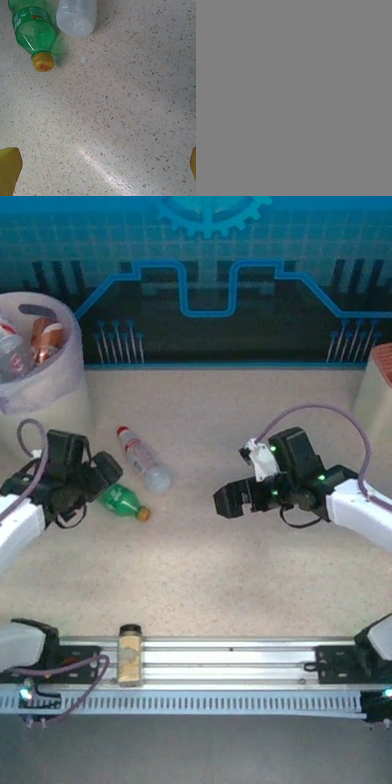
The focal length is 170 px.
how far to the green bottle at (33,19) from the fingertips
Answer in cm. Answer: 23.7
